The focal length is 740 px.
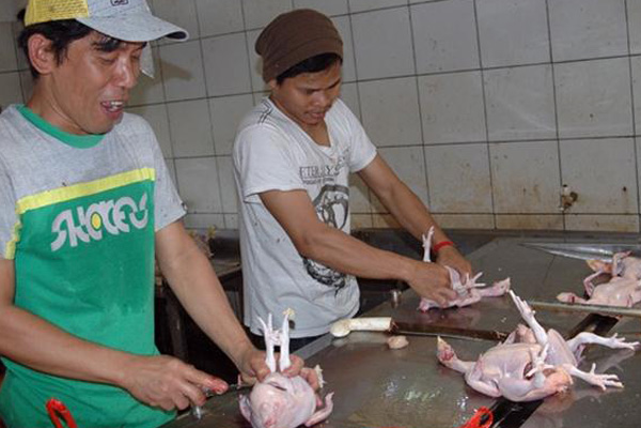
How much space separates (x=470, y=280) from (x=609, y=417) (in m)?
0.80

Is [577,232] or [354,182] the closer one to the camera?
[577,232]

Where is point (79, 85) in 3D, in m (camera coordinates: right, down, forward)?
(-0.49, -0.26, 1.51)

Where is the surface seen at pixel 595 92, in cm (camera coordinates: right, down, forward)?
(101, -44, 272)

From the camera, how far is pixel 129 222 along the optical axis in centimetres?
170

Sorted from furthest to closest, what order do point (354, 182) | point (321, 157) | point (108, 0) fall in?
point (354, 182), point (321, 157), point (108, 0)

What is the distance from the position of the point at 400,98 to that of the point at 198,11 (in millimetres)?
1146

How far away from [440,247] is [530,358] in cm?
92

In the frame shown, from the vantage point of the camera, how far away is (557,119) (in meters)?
2.81

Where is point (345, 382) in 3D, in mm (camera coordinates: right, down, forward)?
(57, 379, 1673)

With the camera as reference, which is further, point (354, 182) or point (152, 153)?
point (354, 182)

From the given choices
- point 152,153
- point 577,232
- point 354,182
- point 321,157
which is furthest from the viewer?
point 354,182

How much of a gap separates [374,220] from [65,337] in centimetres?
201

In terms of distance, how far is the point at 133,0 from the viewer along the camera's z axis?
5.04 ft

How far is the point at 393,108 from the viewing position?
315 centimetres

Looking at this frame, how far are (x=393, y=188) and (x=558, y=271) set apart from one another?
0.64m

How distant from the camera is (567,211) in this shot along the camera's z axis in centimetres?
286

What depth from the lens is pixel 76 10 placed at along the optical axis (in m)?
1.46

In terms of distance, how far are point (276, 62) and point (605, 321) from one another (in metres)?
1.16

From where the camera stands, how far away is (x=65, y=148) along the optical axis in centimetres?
159

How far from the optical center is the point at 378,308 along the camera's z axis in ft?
7.06

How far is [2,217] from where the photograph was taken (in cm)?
147
